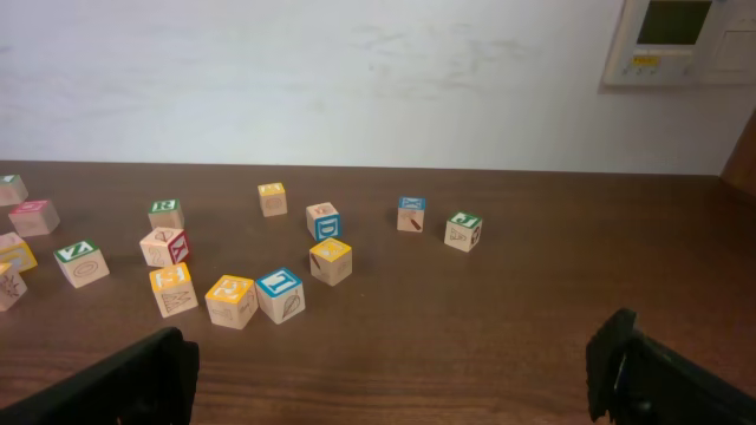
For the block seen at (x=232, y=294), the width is 4.4 cm.
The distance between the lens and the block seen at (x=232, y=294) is 32.0 cm.
